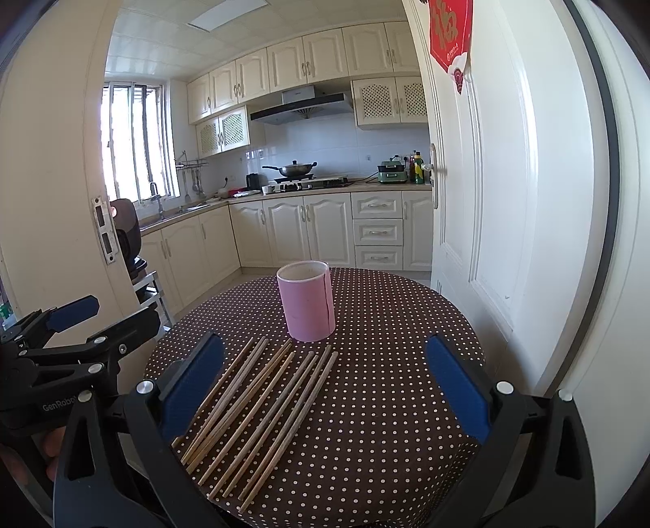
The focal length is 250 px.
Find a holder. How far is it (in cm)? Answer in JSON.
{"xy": [307, 300], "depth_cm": 34.6}
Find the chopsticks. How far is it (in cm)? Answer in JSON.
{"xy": [269, 414], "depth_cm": 24.9}
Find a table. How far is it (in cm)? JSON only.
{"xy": [385, 366], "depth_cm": 31.0}
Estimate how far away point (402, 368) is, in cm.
29.9
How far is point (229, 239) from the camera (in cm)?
225.8
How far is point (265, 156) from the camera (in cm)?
242.8
